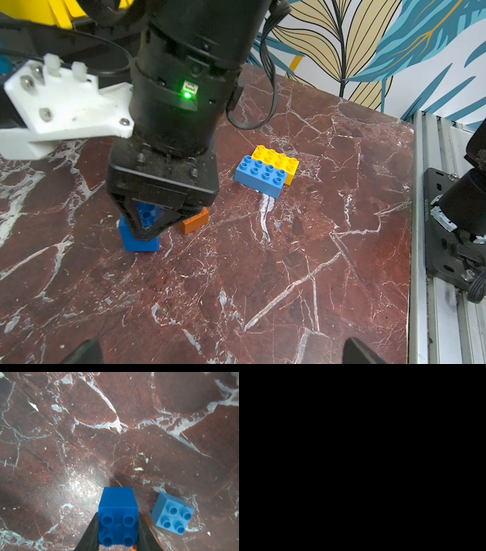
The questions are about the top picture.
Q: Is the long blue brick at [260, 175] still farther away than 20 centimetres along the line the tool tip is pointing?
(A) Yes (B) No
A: A
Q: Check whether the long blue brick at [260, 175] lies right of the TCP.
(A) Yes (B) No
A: A
